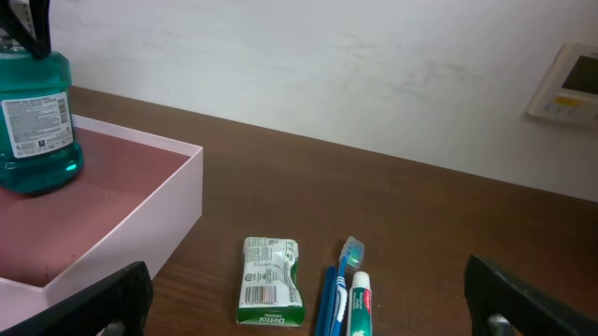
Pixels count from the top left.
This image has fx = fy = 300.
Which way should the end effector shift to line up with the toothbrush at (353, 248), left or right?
Right
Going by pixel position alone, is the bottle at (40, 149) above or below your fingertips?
Above
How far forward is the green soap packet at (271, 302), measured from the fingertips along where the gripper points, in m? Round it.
0.10 metres
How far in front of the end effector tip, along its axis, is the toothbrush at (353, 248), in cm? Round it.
20 centimetres
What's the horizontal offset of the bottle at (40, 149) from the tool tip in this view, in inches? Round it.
Left by 10 inches
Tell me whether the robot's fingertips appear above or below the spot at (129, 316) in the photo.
Above
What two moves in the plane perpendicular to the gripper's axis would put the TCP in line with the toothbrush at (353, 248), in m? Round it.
Right by 0.06 metres, then down by 0.16 metres
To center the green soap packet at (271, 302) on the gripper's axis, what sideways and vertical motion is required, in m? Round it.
Left by 0.02 metres, then down by 0.13 metres
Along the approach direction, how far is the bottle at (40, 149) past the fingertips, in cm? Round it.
21 centimetres
